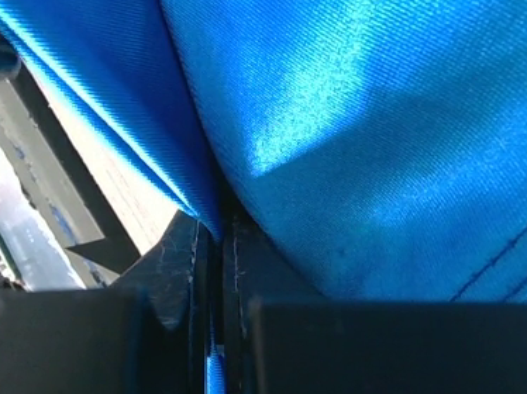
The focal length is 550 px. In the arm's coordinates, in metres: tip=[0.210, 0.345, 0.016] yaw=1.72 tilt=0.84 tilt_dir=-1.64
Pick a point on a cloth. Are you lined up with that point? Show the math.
Cloth: pixel (393, 24)
Spot straight below the gripper: (221, 213)
Error right in the picture ≈ 0.039 m
Error up in the picture ≈ 0.073 m
Picture right, in the arm's axes = (cos(yaw), sin(yaw)) = (cos(1.72), sin(1.72)) = (-0.149, 0.989)
Picture up, in the arm's axes = (-sin(yaw), cos(yaw)) = (-0.989, -0.149)
Move = error right * picture right + error up * picture up = 0.039 * (-0.149, 0.989) + 0.073 * (-0.989, -0.149) = (-0.078, 0.028) m
Target = tip + move = (0.210, 0.345) + (-0.078, 0.028) = (0.132, 0.373) m
Distance to move = sqrt((-0.078)^2 + 0.028^2) = 0.083 m
Lined up (within 0.02 m)? 0.083 >= 0.02, so no
